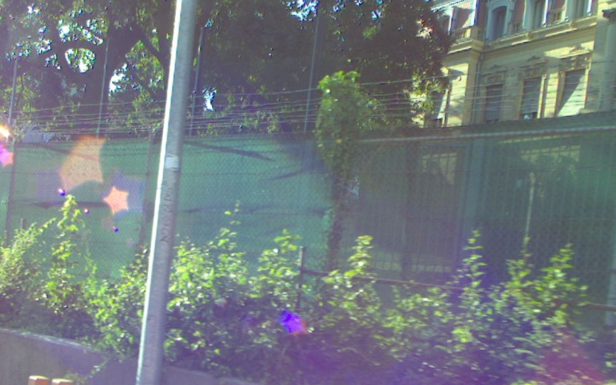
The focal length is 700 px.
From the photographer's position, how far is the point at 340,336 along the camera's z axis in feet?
16.8

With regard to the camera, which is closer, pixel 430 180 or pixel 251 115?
pixel 430 180

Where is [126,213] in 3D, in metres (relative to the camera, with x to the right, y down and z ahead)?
(-2.16, 0.23, 8.22)

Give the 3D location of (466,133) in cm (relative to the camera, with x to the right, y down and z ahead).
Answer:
(134, -48, 668)

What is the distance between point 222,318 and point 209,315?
0.67ft

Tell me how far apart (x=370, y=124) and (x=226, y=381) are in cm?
307

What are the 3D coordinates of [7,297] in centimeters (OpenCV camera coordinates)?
(-293, 96, 645)

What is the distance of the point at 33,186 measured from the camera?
8.96m

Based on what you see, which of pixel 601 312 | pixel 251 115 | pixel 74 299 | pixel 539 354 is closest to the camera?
pixel 539 354

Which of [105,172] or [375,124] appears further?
[105,172]

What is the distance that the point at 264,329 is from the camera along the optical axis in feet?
16.9

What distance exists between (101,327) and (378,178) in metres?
2.94

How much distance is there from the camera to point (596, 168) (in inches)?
243

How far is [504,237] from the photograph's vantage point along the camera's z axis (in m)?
6.38

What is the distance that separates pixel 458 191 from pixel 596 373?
2212mm

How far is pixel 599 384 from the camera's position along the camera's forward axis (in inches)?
179

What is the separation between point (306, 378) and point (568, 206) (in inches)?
106

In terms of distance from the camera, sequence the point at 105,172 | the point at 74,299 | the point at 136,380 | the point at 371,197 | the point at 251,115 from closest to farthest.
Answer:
the point at 136,380, the point at 74,299, the point at 371,197, the point at 251,115, the point at 105,172

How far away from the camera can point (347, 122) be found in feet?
23.4

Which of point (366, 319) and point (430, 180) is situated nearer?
point (366, 319)

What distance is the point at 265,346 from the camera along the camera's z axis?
4.86 metres

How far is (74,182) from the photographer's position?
341 inches

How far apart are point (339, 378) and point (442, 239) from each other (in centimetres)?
202
